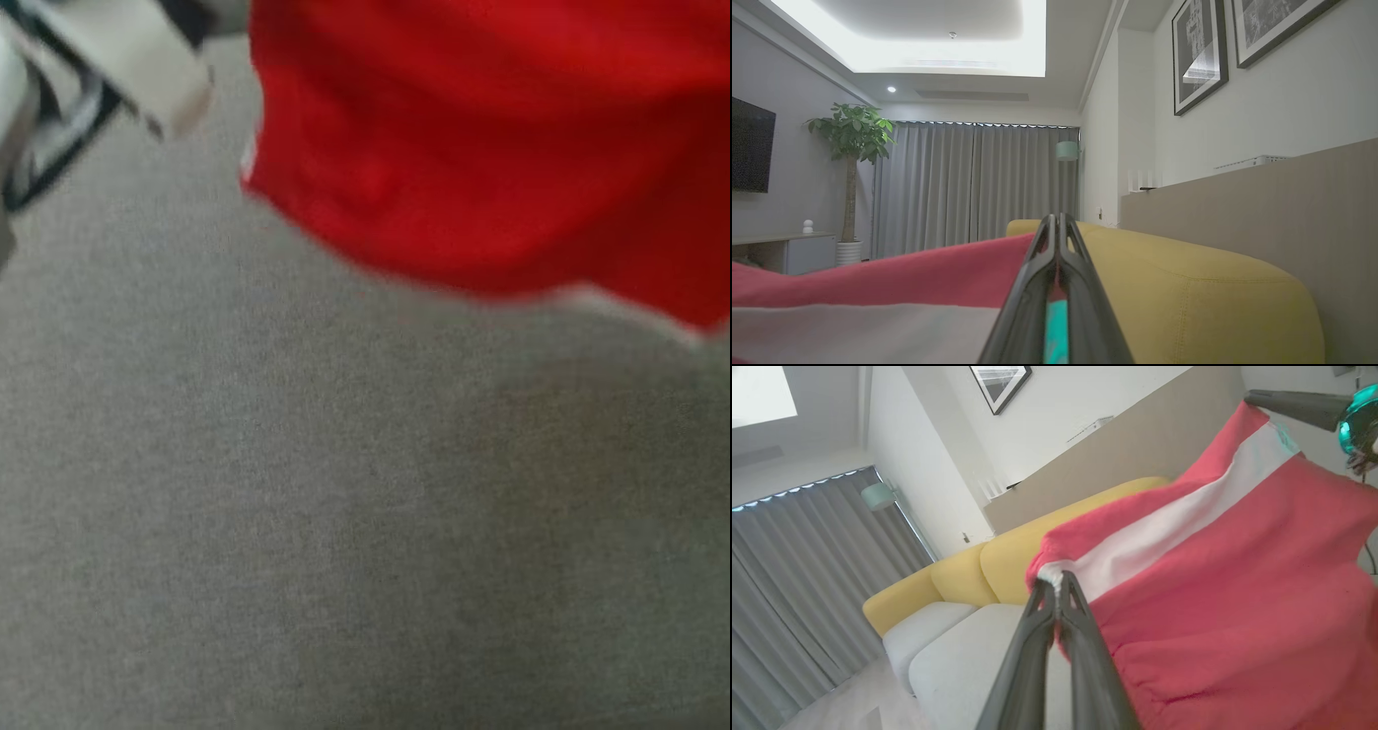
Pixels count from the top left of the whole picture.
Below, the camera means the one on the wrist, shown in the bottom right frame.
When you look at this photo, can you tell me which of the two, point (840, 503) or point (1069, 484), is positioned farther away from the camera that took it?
Point (840, 503)
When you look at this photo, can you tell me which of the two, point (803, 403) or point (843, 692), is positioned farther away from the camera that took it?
Point (843, 692)
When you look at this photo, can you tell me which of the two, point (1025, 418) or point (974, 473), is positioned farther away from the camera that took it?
Point (974, 473)
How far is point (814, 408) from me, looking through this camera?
2.01 meters
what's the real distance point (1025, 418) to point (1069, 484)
0.62 meters
